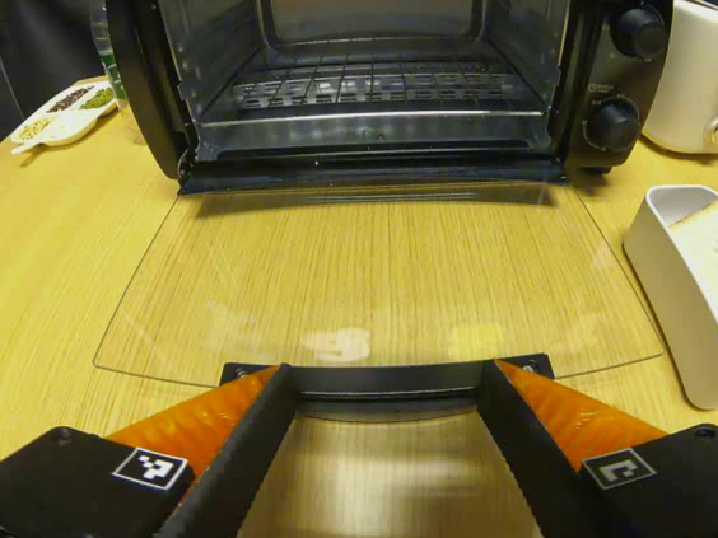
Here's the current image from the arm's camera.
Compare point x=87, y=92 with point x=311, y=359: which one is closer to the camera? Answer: point x=311, y=359
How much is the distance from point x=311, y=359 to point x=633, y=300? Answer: around 18.1 centimetres
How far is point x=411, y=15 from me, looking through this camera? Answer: around 33.3 centimetres
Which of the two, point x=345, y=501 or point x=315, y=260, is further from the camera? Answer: point x=315, y=260
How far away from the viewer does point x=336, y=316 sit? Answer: around 21.5 centimetres
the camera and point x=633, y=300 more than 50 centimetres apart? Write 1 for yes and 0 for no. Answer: 0
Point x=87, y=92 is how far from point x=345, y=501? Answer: around 57.9 centimetres
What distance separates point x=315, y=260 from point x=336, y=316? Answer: around 4.6 centimetres
